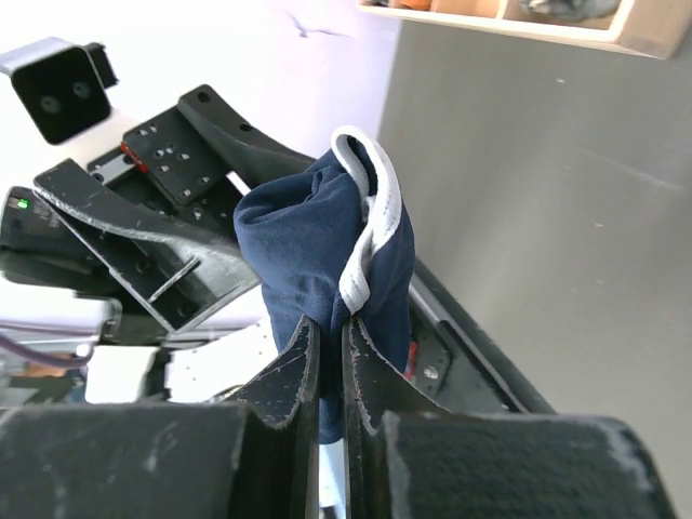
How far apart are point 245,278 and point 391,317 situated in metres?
0.064

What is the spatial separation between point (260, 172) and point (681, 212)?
246 mm

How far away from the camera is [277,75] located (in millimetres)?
635

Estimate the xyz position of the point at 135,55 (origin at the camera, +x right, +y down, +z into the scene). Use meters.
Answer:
(-0.287, -0.283, 0.572)

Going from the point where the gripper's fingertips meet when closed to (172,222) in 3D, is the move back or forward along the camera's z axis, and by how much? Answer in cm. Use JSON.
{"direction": "forward", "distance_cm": 3.6}

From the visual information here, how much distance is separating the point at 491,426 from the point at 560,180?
0.342m

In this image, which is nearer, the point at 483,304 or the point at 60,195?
the point at 60,195

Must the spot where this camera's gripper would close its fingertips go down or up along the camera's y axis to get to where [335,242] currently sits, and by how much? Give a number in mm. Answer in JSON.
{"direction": "up", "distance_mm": 26}

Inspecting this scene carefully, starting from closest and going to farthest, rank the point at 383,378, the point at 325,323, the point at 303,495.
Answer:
the point at 303,495, the point at 383,378, the point at 325,323

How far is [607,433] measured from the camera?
0.108ft

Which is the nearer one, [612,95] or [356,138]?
[356,138]

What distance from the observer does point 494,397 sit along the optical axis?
394mm

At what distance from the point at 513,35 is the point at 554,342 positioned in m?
0.262

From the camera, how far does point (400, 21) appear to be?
0.574 m

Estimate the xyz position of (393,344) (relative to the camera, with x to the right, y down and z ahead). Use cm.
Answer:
(1.6, 2.7, 14.2)

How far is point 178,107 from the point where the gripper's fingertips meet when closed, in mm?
169

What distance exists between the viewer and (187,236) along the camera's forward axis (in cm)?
17.8

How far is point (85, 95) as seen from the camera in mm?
229

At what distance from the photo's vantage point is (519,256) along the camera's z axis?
0.369 m

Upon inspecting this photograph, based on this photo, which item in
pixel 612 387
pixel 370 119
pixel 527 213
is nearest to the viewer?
pixel 612 387

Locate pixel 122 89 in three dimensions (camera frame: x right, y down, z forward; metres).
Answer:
(-0.313, -0.244, 0.589)

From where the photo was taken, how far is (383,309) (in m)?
0.134

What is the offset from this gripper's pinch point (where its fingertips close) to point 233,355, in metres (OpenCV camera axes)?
(-0.129, 0.088, 0.349)

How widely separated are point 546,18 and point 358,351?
319 millimetres

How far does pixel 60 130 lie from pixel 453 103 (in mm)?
374

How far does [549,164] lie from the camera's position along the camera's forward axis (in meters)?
0.337

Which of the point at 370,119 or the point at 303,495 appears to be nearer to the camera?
the point at 303,495
